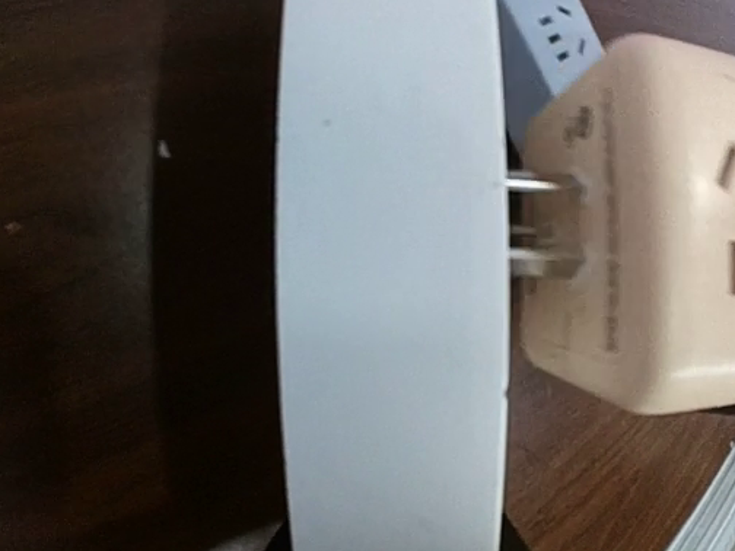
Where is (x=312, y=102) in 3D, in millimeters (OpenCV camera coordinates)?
(-7, -23, 61)

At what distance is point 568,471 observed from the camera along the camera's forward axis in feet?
0.590

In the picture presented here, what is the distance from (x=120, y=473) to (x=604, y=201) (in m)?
0.112

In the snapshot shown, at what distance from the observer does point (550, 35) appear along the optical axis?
0.443ft

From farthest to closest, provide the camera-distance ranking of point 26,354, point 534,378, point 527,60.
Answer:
point 534,378 → point 527,60 → point 26,354

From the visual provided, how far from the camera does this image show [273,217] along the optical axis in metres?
0.118

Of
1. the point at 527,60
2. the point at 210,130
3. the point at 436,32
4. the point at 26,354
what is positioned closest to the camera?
the point at 436,32

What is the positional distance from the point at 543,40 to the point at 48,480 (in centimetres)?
17.9

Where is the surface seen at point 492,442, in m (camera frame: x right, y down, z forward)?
(0.017, 0.022, 0.062)

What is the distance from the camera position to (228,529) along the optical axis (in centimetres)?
11.0

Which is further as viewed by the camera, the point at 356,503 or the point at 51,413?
the point at 51,413

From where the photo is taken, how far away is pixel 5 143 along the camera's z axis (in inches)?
3.36

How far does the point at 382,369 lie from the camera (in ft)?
0.202

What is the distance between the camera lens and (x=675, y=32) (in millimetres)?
256

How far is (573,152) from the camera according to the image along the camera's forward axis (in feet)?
0.252

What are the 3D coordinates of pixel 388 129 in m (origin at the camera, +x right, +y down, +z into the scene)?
(0.003, -0.019, 0.061)

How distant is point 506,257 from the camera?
61mm

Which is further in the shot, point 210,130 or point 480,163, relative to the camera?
point 210,130

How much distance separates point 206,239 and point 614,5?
239 millimetres

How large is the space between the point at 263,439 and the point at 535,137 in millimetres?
95

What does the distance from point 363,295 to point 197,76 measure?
8.0cm

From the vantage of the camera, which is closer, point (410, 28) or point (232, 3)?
point (410, 28)

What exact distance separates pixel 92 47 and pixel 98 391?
79 mm
